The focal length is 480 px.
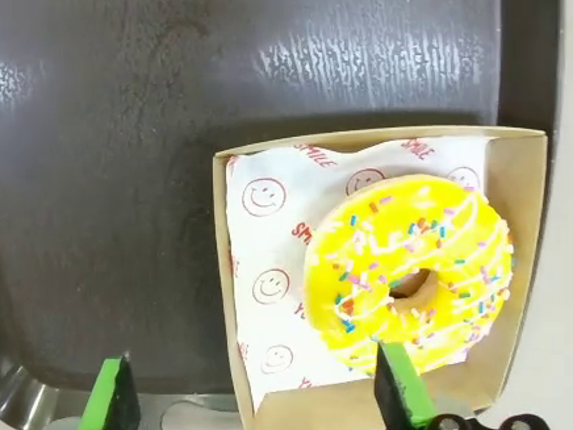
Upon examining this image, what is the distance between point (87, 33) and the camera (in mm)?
177

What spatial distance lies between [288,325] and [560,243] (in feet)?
0.511

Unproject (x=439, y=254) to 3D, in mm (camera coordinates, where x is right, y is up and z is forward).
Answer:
(61, -16, 181)

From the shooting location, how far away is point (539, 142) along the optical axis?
174mm

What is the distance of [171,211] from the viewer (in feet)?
0.679

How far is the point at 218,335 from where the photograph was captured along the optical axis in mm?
233

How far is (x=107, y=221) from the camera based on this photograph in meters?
0.207

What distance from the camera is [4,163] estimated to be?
0.194m

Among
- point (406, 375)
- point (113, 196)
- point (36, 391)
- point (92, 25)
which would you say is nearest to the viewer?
point (406, 375)

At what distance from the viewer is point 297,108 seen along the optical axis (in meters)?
0.194

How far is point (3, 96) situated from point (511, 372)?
1.038 ft

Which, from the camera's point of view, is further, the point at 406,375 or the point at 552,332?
the point at 552,332

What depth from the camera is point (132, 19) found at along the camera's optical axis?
176 mm

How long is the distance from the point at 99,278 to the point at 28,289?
0.043 metres

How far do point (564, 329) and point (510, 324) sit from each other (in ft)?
0.265

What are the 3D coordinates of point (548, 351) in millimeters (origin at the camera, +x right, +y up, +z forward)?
(164, -85, 258)

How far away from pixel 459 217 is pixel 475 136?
3.5 centimetres

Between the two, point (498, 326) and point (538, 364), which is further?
point (538, 364)

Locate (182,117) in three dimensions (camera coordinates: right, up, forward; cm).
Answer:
(-4.3, 4.1, 19.2)

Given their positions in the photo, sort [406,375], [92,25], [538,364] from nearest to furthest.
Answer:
[406,375] < [92,25] < [538,364]

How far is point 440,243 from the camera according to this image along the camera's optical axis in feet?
0.589

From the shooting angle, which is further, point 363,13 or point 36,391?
point 36,391

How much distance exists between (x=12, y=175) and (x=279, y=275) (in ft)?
0.434
